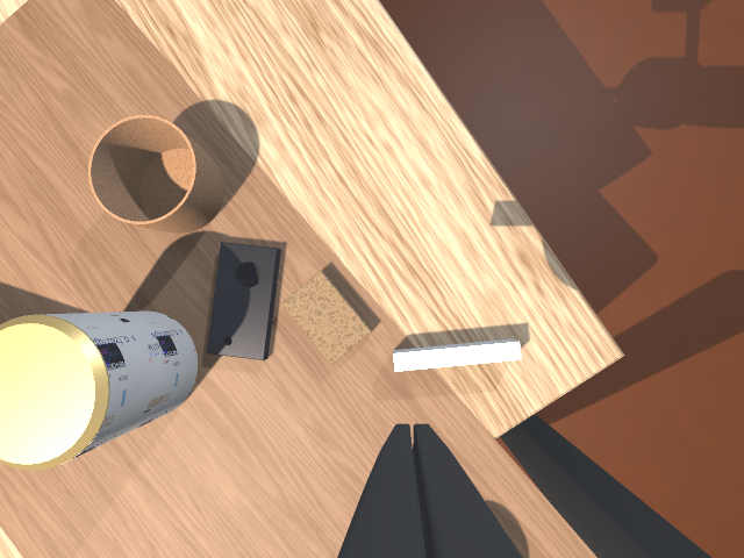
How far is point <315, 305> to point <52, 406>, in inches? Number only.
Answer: 6.0
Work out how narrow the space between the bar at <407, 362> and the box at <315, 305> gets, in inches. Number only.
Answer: 0.8
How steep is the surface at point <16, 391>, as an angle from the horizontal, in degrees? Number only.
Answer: 0
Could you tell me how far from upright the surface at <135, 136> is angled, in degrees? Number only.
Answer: 1
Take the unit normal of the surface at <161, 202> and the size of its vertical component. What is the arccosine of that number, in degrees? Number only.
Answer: 0
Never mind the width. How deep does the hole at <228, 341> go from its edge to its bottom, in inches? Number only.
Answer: 0.2
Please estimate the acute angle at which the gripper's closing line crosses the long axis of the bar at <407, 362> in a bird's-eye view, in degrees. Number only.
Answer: 5
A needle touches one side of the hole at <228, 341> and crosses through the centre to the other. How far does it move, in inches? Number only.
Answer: 0.2
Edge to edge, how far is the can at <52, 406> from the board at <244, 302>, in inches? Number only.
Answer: 0.3
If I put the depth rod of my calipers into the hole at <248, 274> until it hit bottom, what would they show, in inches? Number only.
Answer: 0.3
